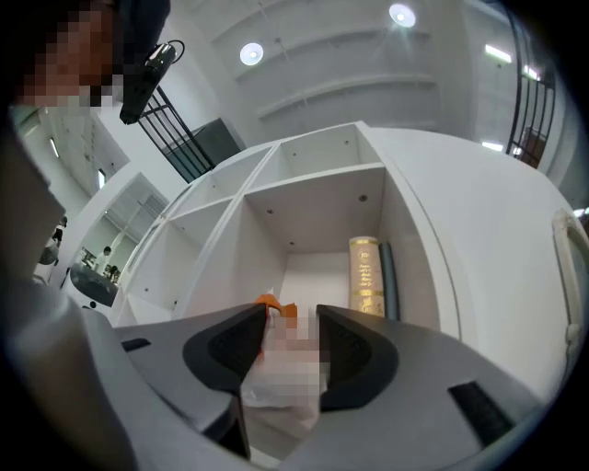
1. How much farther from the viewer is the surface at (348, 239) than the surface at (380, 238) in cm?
7.1cm
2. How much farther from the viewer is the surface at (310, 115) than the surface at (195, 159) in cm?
69.3cm
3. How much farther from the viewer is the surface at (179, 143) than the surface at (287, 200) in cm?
148.1cm
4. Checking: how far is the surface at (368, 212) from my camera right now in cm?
23.6cm
